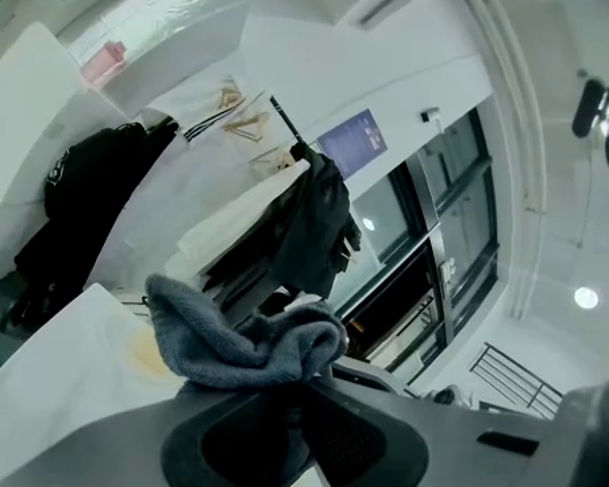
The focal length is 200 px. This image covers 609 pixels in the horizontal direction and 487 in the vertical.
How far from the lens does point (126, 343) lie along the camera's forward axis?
0.25 m

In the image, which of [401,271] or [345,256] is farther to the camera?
[401,271]

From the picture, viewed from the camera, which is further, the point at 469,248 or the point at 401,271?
the point at 469,248

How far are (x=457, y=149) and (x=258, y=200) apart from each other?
296.1 cm

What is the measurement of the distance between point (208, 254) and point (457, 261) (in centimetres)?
338.4

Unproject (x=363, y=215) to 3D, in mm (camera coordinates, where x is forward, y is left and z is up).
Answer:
(1891, -549, 269)

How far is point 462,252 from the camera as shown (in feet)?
9.19

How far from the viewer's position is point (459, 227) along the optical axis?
2.59 metres

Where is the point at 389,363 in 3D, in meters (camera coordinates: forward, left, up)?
(2.504, -1.258, -1.668)

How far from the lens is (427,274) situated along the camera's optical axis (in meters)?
2.38

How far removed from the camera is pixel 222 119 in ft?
2.21

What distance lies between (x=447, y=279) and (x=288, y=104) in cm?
266.1

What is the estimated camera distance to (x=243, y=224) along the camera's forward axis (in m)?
0.69

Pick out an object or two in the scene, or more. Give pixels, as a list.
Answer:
- cloth (241, 339)

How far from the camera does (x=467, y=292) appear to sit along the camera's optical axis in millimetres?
3002

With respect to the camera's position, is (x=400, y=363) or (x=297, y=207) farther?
(x=400, y=363)

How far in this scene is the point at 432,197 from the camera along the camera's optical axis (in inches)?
77.79

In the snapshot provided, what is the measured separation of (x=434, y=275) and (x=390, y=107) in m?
1.99
